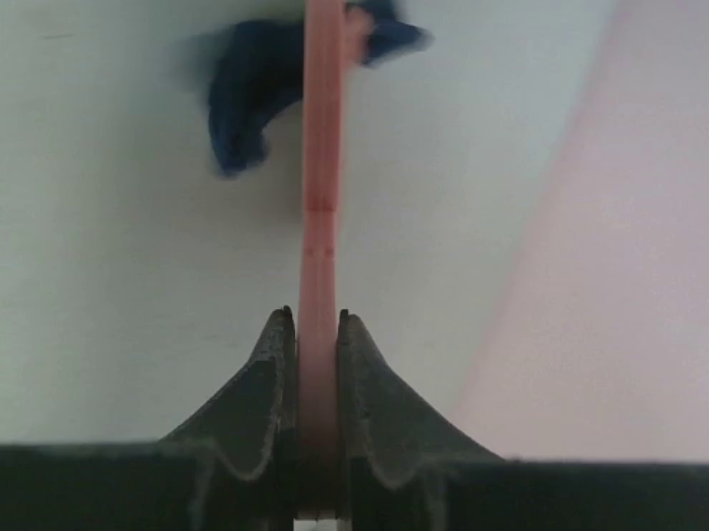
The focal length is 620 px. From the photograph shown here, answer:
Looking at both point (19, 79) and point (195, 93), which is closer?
point (19, 79)

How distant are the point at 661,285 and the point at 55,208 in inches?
15.61

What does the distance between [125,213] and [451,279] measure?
0.261 metres

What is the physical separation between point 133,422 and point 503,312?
1.087ft

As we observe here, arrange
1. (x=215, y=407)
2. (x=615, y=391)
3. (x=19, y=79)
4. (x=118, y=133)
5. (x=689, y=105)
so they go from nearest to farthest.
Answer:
(x=215, y=407) < (x=19, y=79) < (x=118, y=133) < (x=689, y=105) < (x=615, y=391)

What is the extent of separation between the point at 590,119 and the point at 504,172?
0.097 metres

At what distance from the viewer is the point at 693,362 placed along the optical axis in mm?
425

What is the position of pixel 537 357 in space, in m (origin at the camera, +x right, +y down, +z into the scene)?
(0.141, 0.071, 0.486)

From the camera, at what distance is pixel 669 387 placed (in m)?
0.434

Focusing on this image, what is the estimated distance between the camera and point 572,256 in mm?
471

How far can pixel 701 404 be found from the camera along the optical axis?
1.388 feet

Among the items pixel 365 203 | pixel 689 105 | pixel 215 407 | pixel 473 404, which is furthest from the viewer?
pixel 473 404

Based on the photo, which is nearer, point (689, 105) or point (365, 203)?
point (365, 203)

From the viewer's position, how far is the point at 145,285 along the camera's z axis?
0.729 feet

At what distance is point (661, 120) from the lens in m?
0.435

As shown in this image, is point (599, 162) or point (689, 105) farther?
point (599, 162)

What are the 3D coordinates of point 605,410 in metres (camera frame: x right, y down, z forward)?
(0.182, 0.105, 0.458)

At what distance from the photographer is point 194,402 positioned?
0.270 meters

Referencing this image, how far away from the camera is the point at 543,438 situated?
19.08 inches

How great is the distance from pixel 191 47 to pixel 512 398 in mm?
392

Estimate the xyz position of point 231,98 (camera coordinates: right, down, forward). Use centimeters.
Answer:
(-4.2, -5.7, 20.5)

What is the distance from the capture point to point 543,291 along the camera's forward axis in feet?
1.587

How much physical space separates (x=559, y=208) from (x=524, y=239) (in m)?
0.035
